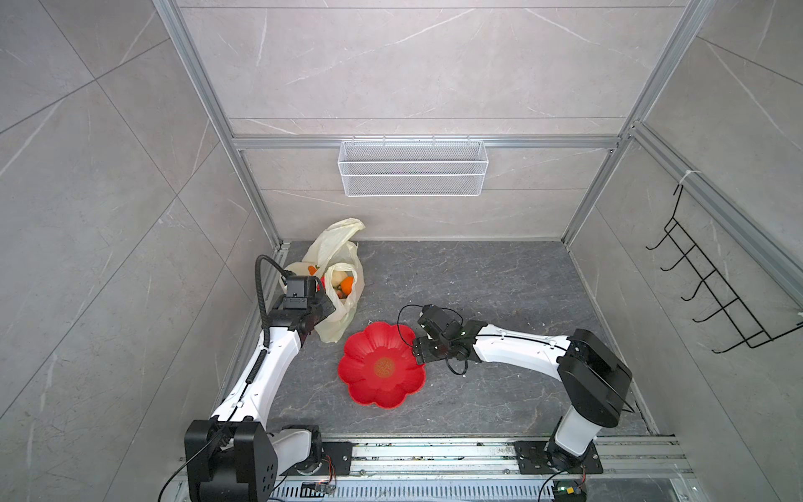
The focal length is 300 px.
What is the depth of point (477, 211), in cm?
116.3
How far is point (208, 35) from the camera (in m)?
0.74
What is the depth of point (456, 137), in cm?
91.8
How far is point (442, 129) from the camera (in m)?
0.92
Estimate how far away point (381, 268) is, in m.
1.15
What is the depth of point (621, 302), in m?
0.98
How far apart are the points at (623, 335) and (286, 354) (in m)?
1.01
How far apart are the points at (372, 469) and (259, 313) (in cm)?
48.6
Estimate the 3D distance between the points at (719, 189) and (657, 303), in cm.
32.2
